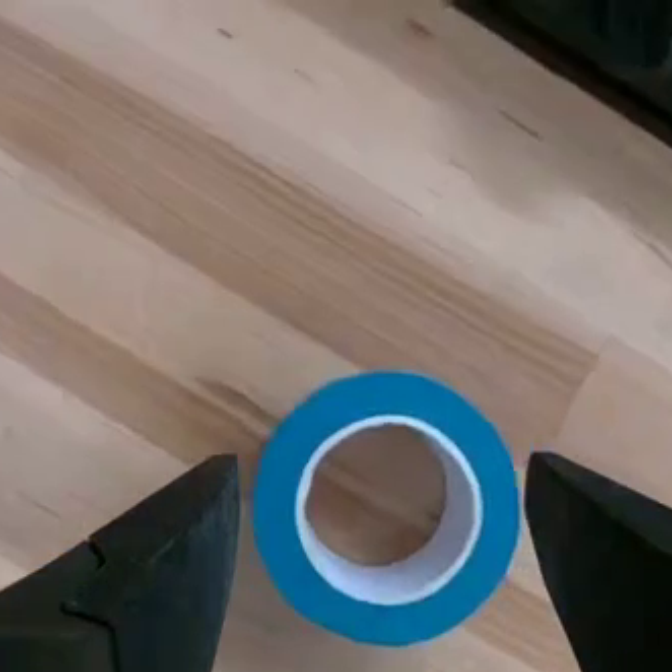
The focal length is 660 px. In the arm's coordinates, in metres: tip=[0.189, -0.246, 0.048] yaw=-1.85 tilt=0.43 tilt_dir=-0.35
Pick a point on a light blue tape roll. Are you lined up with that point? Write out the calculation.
Light blue tape roll: pixel (384, 506)
Where the gripper would land: (364, 453)
Gap right in the image ≈ 0.005 m
Gap up in the image ≈ -0.013 m
Image right, in the arm's axes = (cos(yaw), sin(yaw)) = (cos(-1.85), sin(-1.85)) = (-0.276, -0.961)
Image up, in the arm's axes = (-sin(yaw), cos(yaw)) = (0.961, -0.276)
Move = gap right × image right + gap up × image up = 0.005 × (-0.276, -0.961) + (-0.013) × (0.961, -0.276) = (-0.014, -0.001) m
Goal = tip + move = (0.189, -0.246) + (-0.014, -0.001) = (0.175, -0.247) m
Length of the move = √((-0.014)² + (-0.001)²) = 0.014 m
Lined up (within 0.02 m)? 0.014 < 0.02, so yes
